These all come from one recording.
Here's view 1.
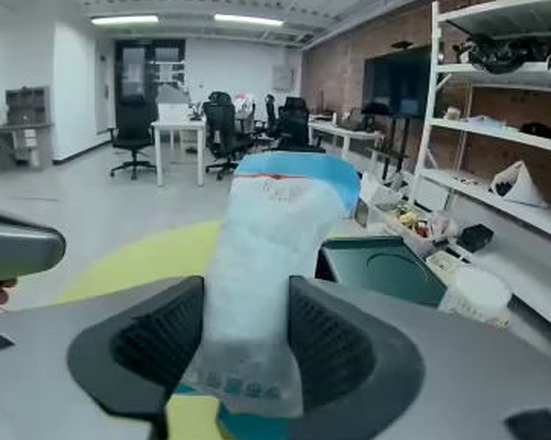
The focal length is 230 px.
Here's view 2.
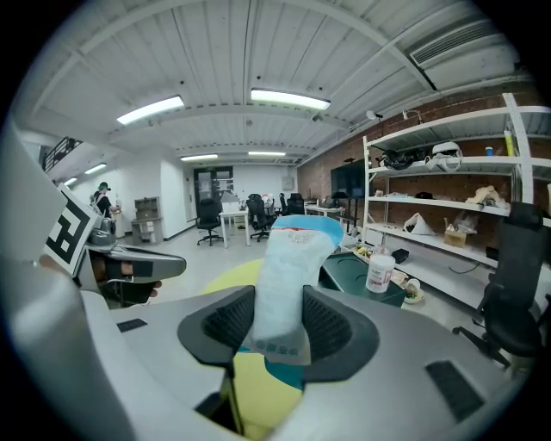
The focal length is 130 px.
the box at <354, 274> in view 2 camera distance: 1.1 feet
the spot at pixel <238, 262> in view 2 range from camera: 7.3 feet
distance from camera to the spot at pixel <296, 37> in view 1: 15.4 feet
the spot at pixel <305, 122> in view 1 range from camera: 10.8 feet
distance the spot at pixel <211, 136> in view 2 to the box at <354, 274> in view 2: 15.1 feet
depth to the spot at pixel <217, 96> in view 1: 8.4 feet
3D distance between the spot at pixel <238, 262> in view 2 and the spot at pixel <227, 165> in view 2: 16.1 feet
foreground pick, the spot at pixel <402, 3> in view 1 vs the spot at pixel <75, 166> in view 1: the spot at pixel <402, 3> in view 1
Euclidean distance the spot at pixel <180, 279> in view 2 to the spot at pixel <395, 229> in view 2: 10.4 feet
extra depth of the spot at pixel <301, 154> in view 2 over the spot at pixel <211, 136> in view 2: 6.8 feet
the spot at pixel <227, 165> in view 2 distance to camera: 17.8 feet
